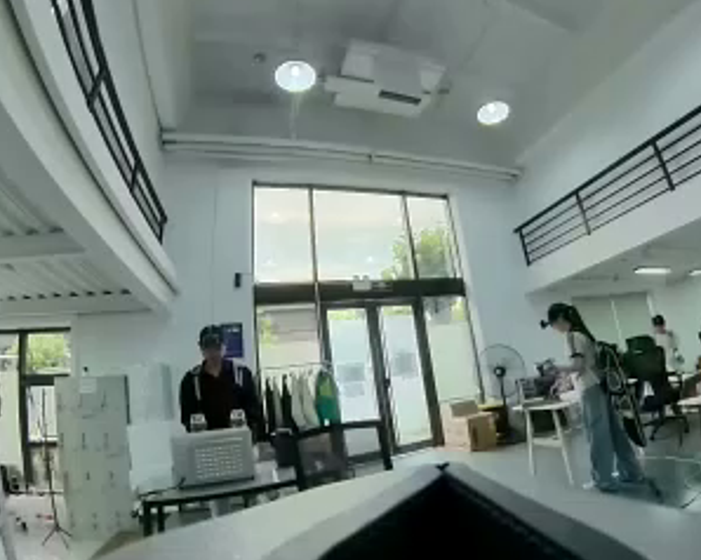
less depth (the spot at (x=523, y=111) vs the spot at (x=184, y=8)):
The spot at (x=184, y=8).
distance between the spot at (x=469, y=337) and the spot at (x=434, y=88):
3.97 meters.
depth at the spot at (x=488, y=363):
4.90 meters.
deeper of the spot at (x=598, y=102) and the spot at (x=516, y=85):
The spot at (x=516, y=85).
